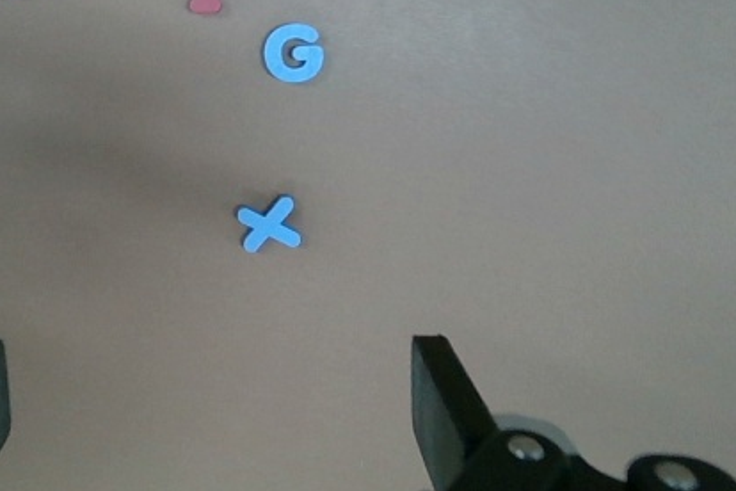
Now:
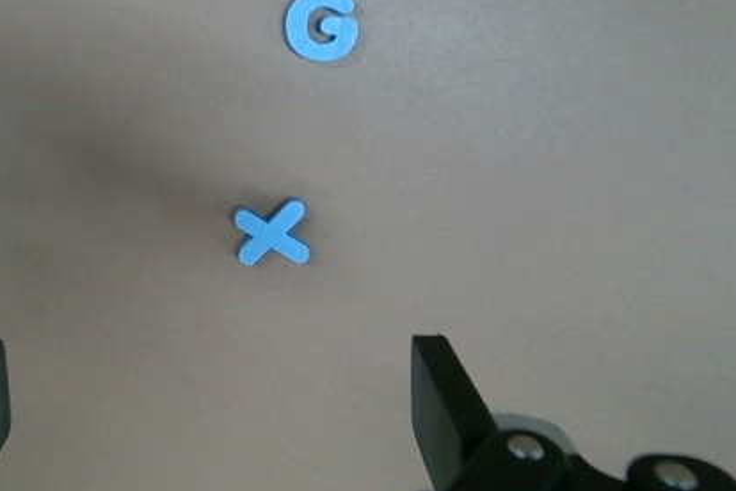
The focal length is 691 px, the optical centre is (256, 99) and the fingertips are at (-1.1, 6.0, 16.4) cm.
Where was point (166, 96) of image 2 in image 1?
[172, 121]
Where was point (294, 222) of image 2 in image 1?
[286, 214]
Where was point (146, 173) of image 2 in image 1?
[161, 184]
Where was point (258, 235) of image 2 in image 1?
[258, 227]
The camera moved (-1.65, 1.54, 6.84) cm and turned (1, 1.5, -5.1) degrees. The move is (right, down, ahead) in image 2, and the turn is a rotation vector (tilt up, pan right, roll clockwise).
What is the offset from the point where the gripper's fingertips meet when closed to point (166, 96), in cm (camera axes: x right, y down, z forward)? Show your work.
In image 1: (172, 121)
Lens distortion: small
With the camera's turn undone = (172, 121) rotated by (-1, -1.5, 5.1) degrees = (151, 125)
Parallax in y = 125 - 96 = 29 px
Pixels from centre = 125 - 99 = 26 px
Depth = (focal length * move down - pixels from centre * move ahead) / parallax = (691 * 1.54 - 26 * 6.84) / 29 = (1064.14 - 177.84) / 29 = 886.3 / 29 = 30.6 cm
Right of the camera = (x - centre x) * depth / focal length = (166 - 256) * 30.6 / 691 = -4.0 cm
Down from the camera = (y - centre y) * depth / focal length = (96 - 99) * 30.6 / 691 = -0.1 cm
From the fingertips = (right, down, depth) - fingertips = (-4.0, -0.1, 30.6) - (-1.1, 6.0, 16.4) = (-2.9, -6.1, 14.2) cm
Between the fingers? no
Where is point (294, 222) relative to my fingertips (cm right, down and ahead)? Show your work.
In image 1: (286, 214)
Lens distortion: small
With the camera's turn undone = (286, 214) rotated by (-1, -1.5, 5.1) degrees = (257, 228)
Parallax in x = 257 - 294 = -37 px
Pixels from centre = 257 - 256 = 1 px
Depth = (focal length * move right - pixels from centre * move ahead) / parallax = (691 * (-1.65) - 1 * 6.84) / (-37) = (-1140.15 - 6.84) / (-37) = -1146.99 / (-37) = 31.0 cm
Right of the camera = (x - centre x) * depth / focal length = (294 - 256) * 31.0 / 691 = 1.7 cm
Down from the camera = (y - centre y) * depth / focal length = (222 - 99) * 31.0 / 691 = 5.5 cm
From the fingertips = (right, down, depth) - fingertips = (1.7, 5.5, 31.0) - (-1.1, 6.0, 16.4) = (2.8, -0.5, 14.6) cm
Between the fingers? no
